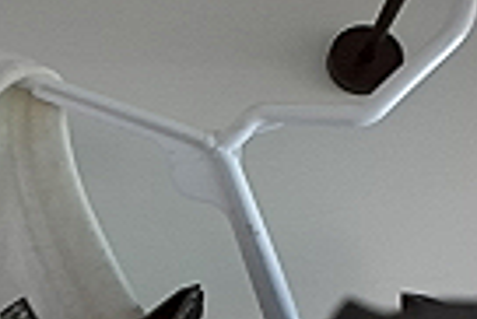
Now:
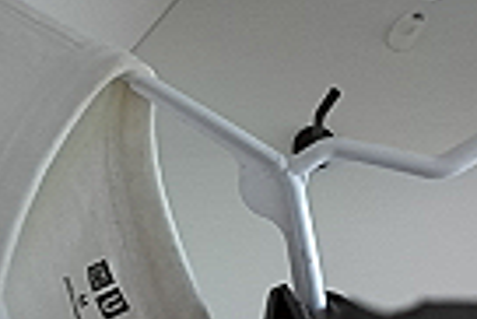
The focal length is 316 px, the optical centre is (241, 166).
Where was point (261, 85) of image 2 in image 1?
out of view
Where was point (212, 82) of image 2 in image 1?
out of view
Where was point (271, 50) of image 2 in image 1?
out of view
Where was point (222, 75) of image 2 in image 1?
out of view
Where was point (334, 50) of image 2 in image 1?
out of view
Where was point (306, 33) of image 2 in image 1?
out of view
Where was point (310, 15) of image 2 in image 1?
out of view
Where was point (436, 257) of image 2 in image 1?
out of view
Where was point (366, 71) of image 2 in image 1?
out of view
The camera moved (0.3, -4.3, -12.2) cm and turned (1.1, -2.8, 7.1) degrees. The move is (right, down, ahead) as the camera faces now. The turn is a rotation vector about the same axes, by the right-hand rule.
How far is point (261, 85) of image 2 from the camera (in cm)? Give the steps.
Same point in image 1: out of view, so can't triangulate
Estimated depth ≈ 31.3 cm
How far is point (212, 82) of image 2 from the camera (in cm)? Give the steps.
Same point in image 1: out of view, so can't triangulate
Estimated depth ≈ 31.8 cm
